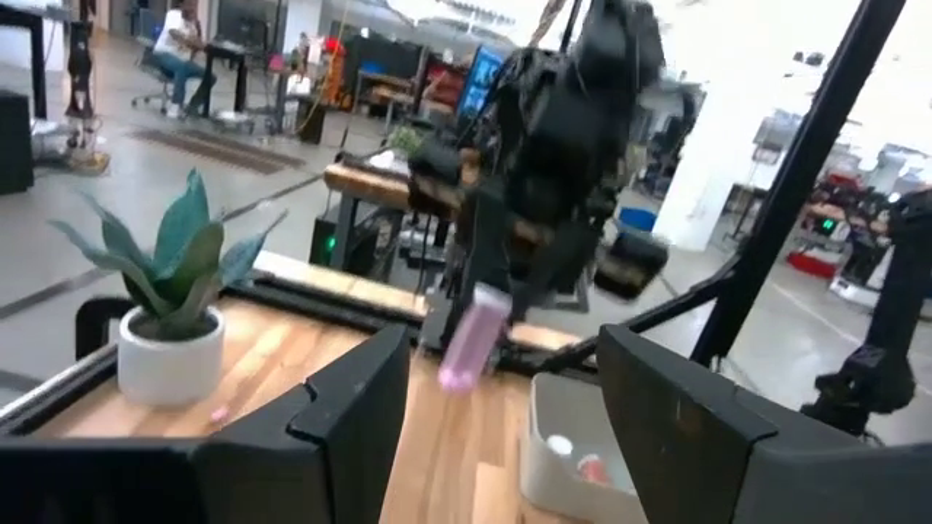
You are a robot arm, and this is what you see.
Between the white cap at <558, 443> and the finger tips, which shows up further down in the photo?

The white cap at <558, 443>.

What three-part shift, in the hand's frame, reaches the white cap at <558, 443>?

Right by 3.2 inches, down by 11.1 inches and forward by 11.7 inches.

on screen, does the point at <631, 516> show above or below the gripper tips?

Below.

